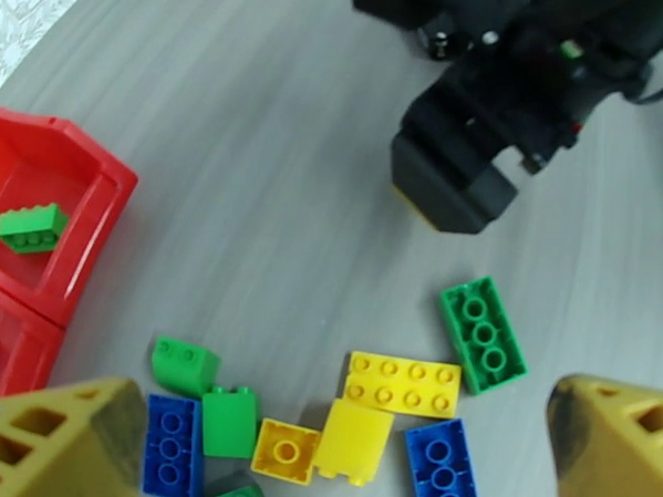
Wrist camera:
In a straight line, is the yellow lego at 387,383 within 30cm of where the gripper's fingertips are? -> Yes
Hey, if I want the gripper to keep clear of the blue brick at 446,495, should it head down or up in the picture? -> up
Going sideways, which direction moves the gripper toward the green brick at 483,337: right or left? -> right
To line up sideways with the blue brick at 446,495, should the gripper move to the left or to the right? -> right
